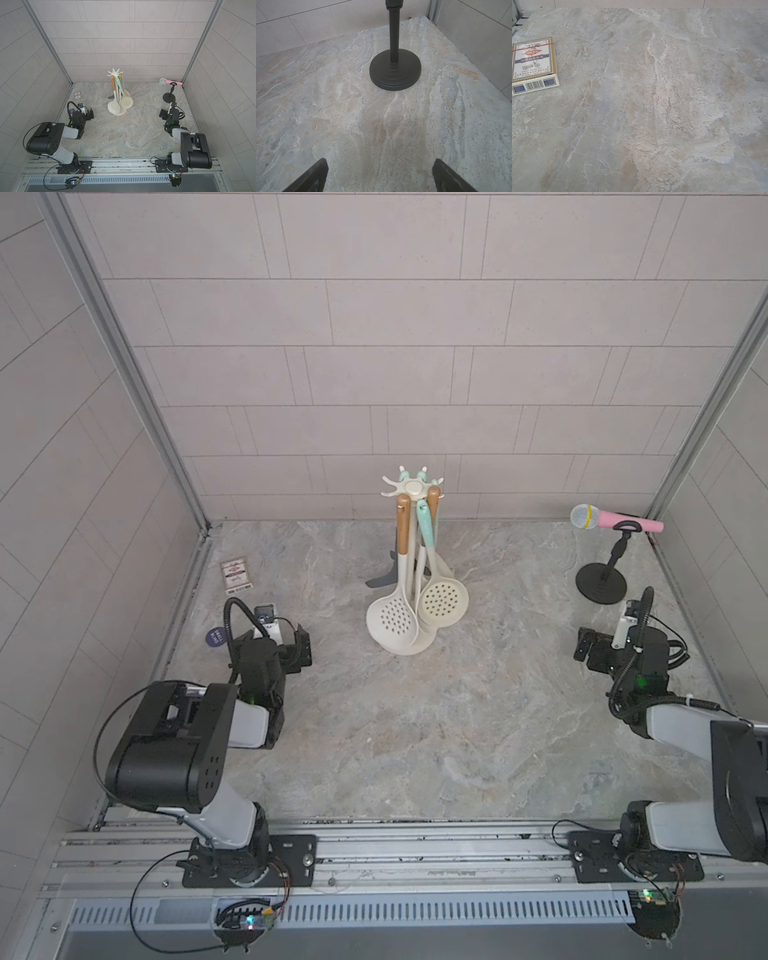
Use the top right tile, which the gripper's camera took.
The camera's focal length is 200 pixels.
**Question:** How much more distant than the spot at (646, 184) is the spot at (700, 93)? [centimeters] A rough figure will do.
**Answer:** 7

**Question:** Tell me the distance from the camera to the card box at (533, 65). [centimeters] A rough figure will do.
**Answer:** 25

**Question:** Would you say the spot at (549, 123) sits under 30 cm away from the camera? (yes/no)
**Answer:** Yes.

